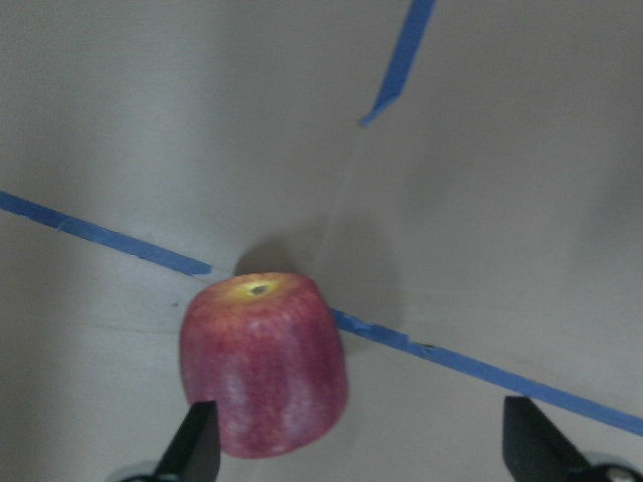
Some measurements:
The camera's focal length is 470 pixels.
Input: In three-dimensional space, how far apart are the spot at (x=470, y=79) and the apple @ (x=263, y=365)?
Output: approximately 15.3 cm
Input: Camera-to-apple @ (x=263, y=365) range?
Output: approximately 19.2 cm
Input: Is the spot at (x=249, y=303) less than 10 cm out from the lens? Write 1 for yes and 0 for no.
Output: 0
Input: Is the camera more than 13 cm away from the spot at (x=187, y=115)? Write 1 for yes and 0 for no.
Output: 1
